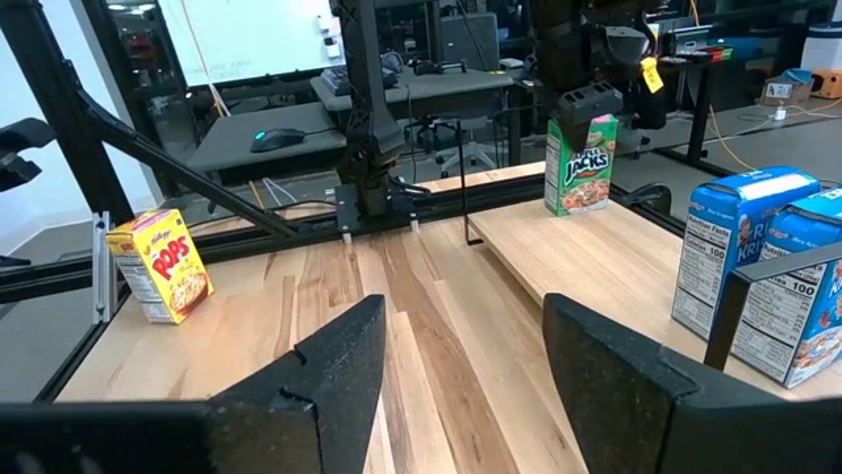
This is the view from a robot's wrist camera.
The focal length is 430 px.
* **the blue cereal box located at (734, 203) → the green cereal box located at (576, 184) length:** 25.8 cm
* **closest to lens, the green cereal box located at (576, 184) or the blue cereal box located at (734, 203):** the blue cereal box
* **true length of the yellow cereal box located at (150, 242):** 12.7 cm
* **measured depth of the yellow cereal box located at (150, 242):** 47.9 cm
